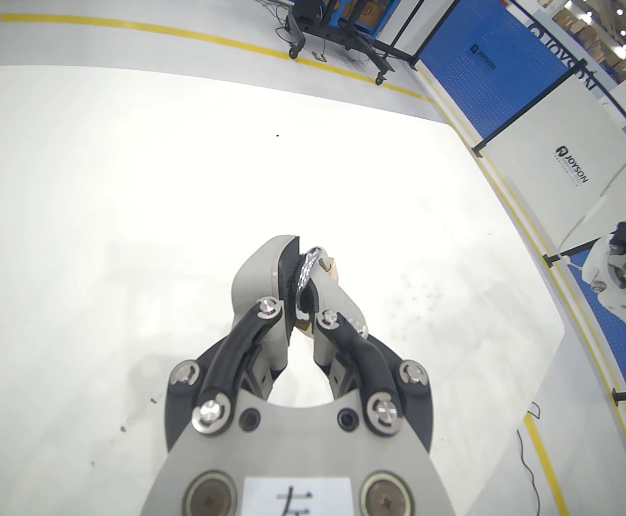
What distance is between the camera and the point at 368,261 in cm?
29.7

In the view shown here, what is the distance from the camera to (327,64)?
6.508ft

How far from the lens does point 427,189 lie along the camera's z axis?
42.8 centimetres

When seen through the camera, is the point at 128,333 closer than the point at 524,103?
Yes

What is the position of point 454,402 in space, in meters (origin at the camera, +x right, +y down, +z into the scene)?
(0.188, 0.180, 0.281)

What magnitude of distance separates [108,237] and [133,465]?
0.168 m

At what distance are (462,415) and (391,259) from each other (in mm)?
216

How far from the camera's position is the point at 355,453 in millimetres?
55

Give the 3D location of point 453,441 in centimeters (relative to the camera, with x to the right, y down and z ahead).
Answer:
(17.7, 21.7, 26.1)

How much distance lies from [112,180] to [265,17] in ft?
8.665

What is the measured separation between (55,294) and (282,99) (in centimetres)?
35.9

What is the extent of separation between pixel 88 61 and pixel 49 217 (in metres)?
1.572

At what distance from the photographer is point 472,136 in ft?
8.562

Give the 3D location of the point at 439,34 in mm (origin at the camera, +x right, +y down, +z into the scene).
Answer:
(1597, -2651, 2536)

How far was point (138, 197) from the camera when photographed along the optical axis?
206mm

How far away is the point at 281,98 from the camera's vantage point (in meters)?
0.347

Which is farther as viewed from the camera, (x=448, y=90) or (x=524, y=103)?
(x=448, y=90)

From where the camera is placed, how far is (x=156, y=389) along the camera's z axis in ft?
0.539

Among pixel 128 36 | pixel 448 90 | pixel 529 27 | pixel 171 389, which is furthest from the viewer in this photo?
pixel 448 90

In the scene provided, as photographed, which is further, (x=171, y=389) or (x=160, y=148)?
(x=160, y=148)

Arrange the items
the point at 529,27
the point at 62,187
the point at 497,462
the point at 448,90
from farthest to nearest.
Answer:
the point at 448,90 > the point at 529,27 > the point at 497,462 > the point at 62,187

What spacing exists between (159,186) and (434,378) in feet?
1.220

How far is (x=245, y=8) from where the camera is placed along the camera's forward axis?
5.999ft
